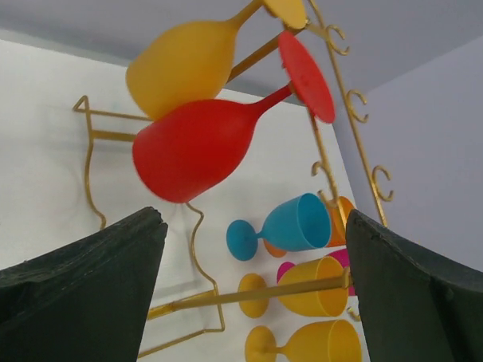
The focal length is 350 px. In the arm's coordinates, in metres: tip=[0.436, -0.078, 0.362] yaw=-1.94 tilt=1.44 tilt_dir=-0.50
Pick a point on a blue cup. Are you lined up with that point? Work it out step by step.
Blue cup: at (297, 226)
Going straight down, the gripper lands at: (32, 297)
Offset right in the image ≈ 0.265 m
Offset up in the image ≈ 0.113 m
Image right, in the arm's axes = (cos(yaw), sin(yaw)) = (cos(-1.94), sin(-1.94)) = (-0.361, -0.933)
Image up, in the arm's axes = (-sin(yaw), cos(yaw)) = (0.933, -0.361)
Move = offset right × image right + offset up × image up = 0.265 × (-0.361, -0.933) + 0.113 × (0.933, -0.361) = (0.010, -0.288) m
Target = tip + move = (0.436, -0.078) + (0.010, -0.288) = (0.446, -0.366) m
Distance to move = √(0.010² + (-0.288)²) = 0.288 m
Lined up (within 0.02 m)? 0.288 ≥ 0.02, so no
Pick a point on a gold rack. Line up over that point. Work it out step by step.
Gold rack: at (208, 298)
Going straight down, the gripper lands at: (32, 297)
Offset right in the image ≈ 0.152 m
Offset up in the image ≈ 0.006 m
Image right, in the arm's axes = (cos(yaw), sin(yaw)) = (cos(-1.94), sin(-1.94)) = (-0.361, -0.933)
Image up, in the arm's axes = (-sin(yaw), cos(yaw)) = (0.933, -0.361)
Move = offset right × image right + offset up × image up = 0.152 × (-0.361, -0.933) + 0.006 × (0.933, -0.361) = (-0.049, -0.144) m
Target = tip + move = (0.436, -0.078) + (-0.049, -0.144) = (0.387, -0.222) m
Distance to move = √((-0.049)² + (-0.144)²) = 0.152 m
Lined up before the move (within 0.02 m)? 0.152 ≥ 0.02, so no
